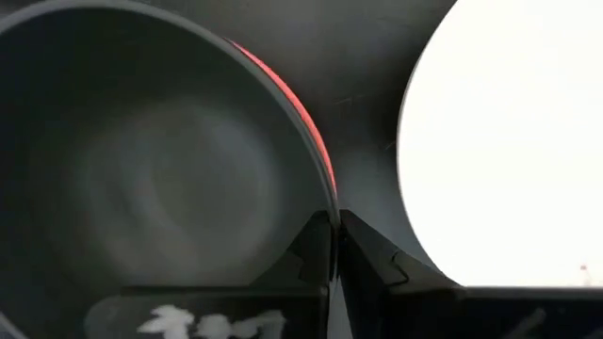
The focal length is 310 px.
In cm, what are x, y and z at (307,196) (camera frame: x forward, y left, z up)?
(12.5, -0.2, -1.1)

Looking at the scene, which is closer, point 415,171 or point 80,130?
point 415,171

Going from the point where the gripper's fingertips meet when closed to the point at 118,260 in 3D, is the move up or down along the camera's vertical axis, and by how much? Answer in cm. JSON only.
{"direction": "down", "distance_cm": 2.7}

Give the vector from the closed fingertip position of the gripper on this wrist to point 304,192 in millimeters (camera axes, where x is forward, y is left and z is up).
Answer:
(18, 10, 9)

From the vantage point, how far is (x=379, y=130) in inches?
6.95

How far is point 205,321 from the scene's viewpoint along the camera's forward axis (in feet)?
0.116

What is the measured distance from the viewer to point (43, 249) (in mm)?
140

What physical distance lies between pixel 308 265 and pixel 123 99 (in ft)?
0.393

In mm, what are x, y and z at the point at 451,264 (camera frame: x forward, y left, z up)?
(119, -59, -37)

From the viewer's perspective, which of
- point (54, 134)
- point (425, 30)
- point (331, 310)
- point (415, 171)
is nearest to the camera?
point (415, 171)

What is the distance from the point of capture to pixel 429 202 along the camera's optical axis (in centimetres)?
11.6

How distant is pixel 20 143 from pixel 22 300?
2.65 inches

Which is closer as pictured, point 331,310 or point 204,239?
point 204,239

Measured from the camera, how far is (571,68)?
0.458 feet

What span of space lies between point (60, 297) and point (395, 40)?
20.7 cm

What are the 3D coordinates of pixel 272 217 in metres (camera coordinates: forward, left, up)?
(0.145, 0.014, -0.022)

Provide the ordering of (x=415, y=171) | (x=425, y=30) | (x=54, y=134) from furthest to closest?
1. (x=425, y=30)
2. (x=54, y=134)
3. (x=415, y=171)

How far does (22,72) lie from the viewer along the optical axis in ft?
0.362

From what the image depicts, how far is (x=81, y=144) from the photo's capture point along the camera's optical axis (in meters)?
0.141

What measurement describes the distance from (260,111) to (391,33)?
0.289ft

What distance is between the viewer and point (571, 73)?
140 mm

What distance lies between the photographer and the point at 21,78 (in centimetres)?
11.2

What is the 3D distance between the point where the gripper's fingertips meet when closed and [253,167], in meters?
0.054

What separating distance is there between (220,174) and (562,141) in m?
0.169

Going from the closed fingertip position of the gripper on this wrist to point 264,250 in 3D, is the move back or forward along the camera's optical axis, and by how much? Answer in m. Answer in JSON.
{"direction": "forward", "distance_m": 0.038}

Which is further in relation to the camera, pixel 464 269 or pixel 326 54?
pixel 326 54

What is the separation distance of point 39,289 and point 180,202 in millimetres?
70
